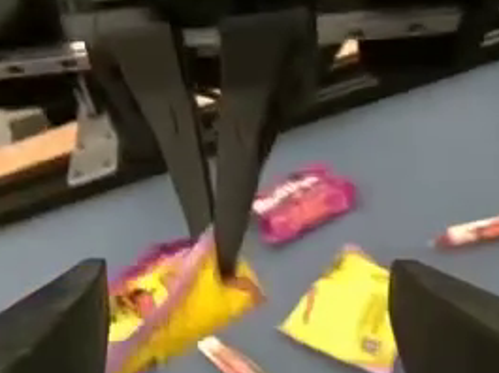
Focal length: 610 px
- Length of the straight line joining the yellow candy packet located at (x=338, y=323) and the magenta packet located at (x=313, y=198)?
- 13.2 centimetres
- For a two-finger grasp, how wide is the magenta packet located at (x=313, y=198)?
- 7.7 centimetres
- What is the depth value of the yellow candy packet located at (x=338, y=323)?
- 35.8 centimetres
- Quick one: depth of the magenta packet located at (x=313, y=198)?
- 46.9 centimetres
